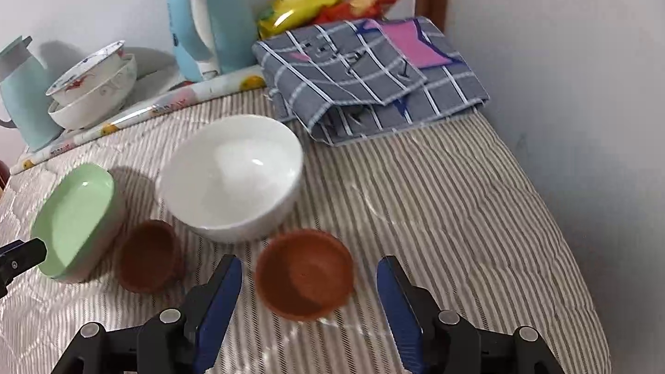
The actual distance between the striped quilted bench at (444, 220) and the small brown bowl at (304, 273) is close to 13.4 cm.
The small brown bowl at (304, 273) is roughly 7.2 cm across.
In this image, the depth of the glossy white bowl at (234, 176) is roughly 26.6 cm.
